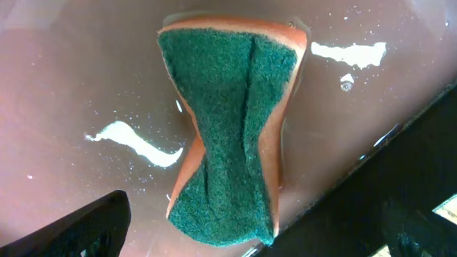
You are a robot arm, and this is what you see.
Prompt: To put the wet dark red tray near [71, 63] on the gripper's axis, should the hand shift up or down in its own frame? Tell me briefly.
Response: Move the gripper up.

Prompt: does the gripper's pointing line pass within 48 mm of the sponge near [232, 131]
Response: Yep.

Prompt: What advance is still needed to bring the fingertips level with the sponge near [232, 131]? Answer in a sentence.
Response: Ignoring sideways offset, the sponge near [232, 131] is ahead of the fingertips along the tool axis by 13 mm.

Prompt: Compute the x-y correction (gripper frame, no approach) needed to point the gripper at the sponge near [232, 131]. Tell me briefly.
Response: It's 8 mm to the left and 23 mm up.

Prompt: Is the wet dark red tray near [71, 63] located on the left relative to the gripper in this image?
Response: Yep.

